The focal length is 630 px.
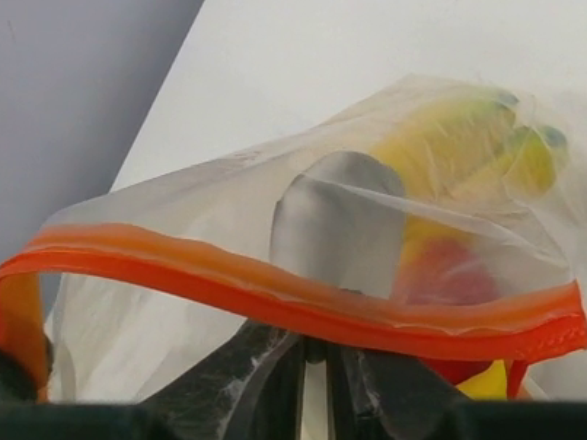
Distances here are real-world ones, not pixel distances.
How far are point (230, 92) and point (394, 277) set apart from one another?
0.394 metres

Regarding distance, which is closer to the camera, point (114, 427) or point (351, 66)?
point (114, 427)

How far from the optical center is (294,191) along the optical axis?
0.449ft

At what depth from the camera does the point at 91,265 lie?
10.2 cm

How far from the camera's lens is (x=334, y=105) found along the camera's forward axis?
43.2cm

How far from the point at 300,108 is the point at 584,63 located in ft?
0.654

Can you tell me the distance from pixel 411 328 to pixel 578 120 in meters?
0.245

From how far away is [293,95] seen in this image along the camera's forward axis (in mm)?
463

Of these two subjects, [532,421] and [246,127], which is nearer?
[532,421]

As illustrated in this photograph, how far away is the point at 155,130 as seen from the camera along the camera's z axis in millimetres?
578

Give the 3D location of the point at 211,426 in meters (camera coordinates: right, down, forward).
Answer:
(-0.009, 0.023, 0.071)

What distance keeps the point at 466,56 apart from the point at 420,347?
0.298 meters

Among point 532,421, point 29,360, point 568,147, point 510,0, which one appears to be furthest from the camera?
point 510,0

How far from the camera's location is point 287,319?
0.108 m

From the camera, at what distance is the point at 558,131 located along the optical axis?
30.9 cm

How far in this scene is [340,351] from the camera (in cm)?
10.9

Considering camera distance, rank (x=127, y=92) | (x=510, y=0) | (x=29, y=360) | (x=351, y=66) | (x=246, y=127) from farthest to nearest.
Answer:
(x=127, y=92), (x=246, y=127), (x=351, y=66), (x=510, y=0), (x=29, y=360)

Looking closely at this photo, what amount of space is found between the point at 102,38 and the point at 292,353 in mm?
538

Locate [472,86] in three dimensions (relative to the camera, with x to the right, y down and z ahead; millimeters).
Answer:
(102, -75, 351)

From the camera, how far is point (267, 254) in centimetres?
13.2

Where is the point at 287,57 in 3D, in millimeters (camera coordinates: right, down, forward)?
(-4, -123, 478)

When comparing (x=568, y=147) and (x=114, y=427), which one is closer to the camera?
(x=114, y=427)
